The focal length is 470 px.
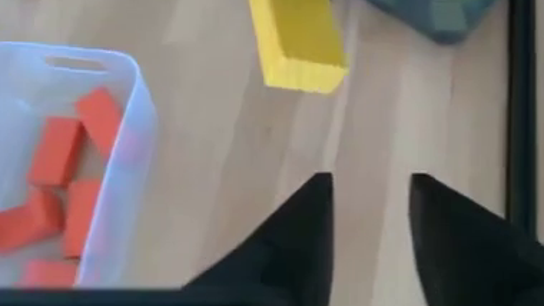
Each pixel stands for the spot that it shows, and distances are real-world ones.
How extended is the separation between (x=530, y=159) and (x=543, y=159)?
0.049 feet

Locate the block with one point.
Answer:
(294,6)

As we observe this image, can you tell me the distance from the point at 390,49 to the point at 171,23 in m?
0.22

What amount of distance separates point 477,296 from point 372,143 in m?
0.35

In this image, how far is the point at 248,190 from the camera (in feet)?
1.32

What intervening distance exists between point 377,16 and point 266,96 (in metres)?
0.14

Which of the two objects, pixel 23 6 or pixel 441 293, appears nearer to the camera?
pixel 441 293

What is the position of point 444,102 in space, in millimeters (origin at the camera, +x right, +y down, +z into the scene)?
(161, -47, 415)

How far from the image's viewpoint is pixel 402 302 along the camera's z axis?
358 millimetres

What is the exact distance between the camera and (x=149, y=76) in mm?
453

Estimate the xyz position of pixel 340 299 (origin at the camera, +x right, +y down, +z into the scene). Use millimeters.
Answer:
(54, 114, 364)

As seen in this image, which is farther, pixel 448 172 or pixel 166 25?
pixel 166 25

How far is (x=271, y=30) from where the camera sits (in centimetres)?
14.5

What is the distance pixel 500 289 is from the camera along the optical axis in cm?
5.9

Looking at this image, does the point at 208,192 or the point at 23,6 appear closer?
the point at 208,192

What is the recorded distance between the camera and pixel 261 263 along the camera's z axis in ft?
0.22

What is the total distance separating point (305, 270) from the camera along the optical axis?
0.236 ft

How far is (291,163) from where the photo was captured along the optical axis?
40.8 centimetres
